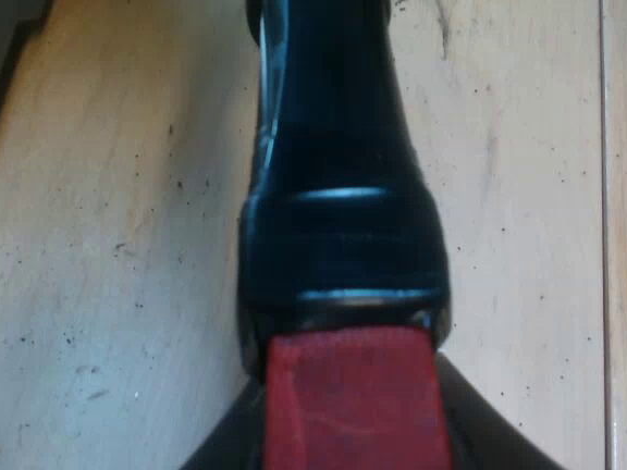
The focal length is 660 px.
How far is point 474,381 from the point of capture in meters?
0.233

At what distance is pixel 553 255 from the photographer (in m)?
0.254

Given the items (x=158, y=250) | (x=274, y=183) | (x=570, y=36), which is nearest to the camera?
(x=274, y=183)

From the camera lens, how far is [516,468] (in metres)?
0.079

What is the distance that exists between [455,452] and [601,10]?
279 millimetres

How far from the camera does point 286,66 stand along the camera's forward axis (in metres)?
0.105

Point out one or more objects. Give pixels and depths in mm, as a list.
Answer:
- wooden table (90, 309): 236 mm

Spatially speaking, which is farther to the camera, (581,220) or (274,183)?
(581,220)

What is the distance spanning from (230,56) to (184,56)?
19 millimetres

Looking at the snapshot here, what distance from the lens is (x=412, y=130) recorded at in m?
0.274

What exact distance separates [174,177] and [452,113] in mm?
117

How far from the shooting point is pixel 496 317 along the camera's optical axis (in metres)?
0.243

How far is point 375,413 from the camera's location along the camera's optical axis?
0.263 ft

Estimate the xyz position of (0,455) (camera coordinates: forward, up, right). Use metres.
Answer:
(0.214, -0.072, -0.102)

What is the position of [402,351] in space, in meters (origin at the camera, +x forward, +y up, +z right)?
(0.085, -0.015, 0.011)

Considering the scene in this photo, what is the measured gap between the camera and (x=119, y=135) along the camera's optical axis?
0.264 m

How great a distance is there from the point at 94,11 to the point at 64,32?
16 millimetres

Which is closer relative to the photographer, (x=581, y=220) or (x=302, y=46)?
(x=302, y=46)
